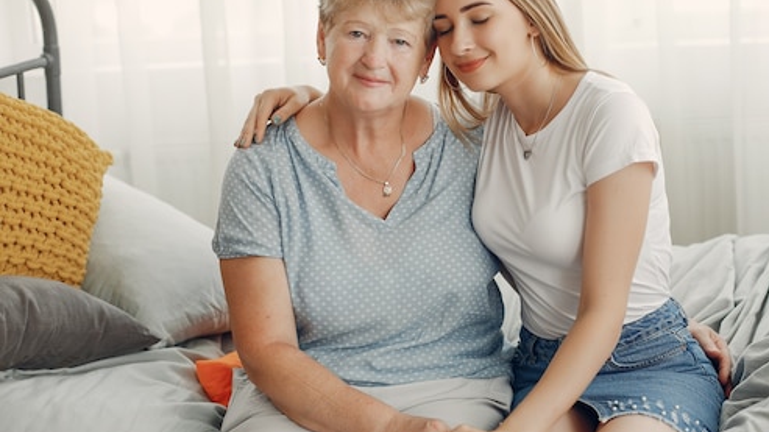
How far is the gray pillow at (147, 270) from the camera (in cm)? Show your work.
Edges: (89, 246), (229, 328)
True size ≈ 32.2 cm
Size in pixels = sqrt((229 - 89)^2 + (328 - 246)^2) = 162 px
Focal length ≈ 1180 px
Depth = focal length * true size / size in pixels = 1180 * 32.2 / 162 = 234.5 cm
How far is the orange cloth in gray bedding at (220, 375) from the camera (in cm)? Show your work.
Edges: (226, 353), (226, 407)
True size ≈ 9.5 cm
Size in pixels = 407 - 353 = 54 px
Depth = focal length * true size / size in pixels = 1180 * 9.5 / 54 = 207.6 cm
